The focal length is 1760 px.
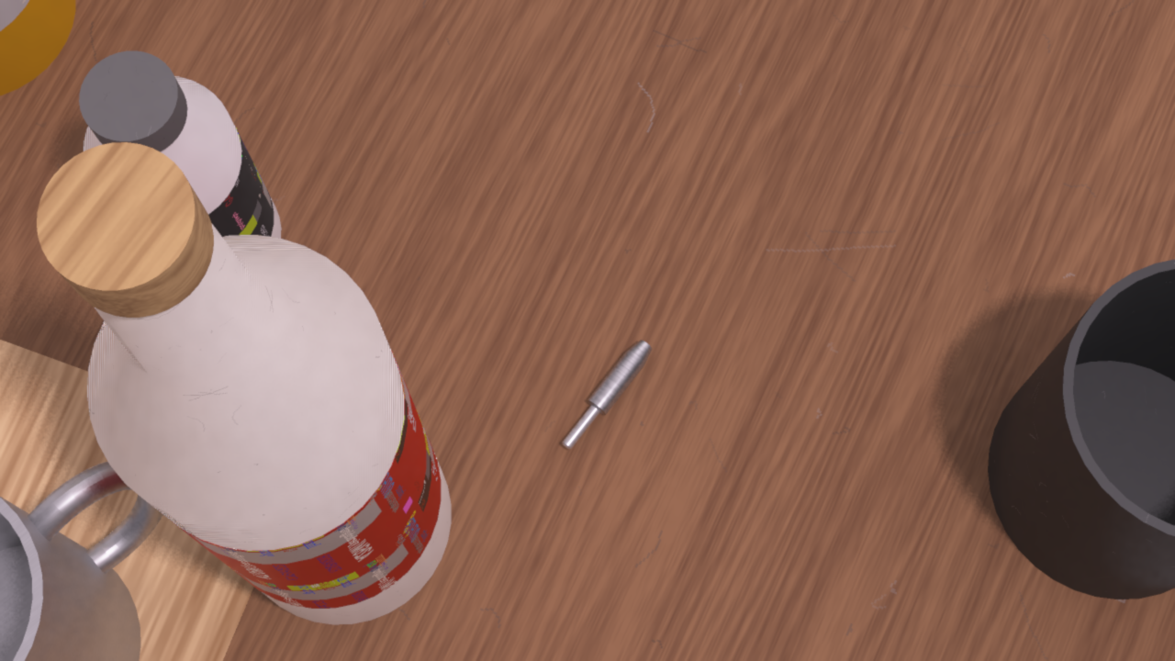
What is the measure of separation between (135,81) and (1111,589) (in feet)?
1.177

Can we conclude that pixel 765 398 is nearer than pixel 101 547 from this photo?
No

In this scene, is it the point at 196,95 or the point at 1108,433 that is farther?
the point at 1108,433

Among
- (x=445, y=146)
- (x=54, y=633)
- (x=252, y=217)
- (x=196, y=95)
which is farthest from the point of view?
(x=445, y=146)

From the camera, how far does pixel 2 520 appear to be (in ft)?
1.881

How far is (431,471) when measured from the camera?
553mm

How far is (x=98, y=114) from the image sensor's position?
0.534m

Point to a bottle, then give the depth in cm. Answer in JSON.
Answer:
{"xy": [247, 392], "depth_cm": 39.8}

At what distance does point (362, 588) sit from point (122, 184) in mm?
245

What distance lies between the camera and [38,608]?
503 millimetres

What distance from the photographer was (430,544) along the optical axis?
1.920 ft

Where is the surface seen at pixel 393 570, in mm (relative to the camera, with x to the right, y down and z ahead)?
(-61, 76, 558)

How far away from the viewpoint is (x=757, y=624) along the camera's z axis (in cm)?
61.0

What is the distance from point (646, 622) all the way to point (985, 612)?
0.384 feet

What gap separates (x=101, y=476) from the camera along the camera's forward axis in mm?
533

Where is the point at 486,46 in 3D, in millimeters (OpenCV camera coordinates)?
(-39, -109, 675)

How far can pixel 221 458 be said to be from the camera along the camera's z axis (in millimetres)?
412

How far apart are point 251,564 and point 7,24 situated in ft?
0.833
